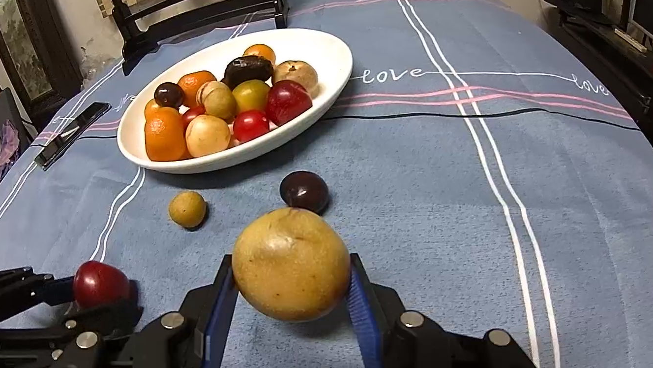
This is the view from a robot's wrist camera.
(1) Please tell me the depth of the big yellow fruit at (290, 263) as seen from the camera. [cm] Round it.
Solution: 10 centimetres
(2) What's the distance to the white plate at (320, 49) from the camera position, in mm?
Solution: 315 millimetres
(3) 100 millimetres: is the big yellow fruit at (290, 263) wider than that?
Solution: Nope
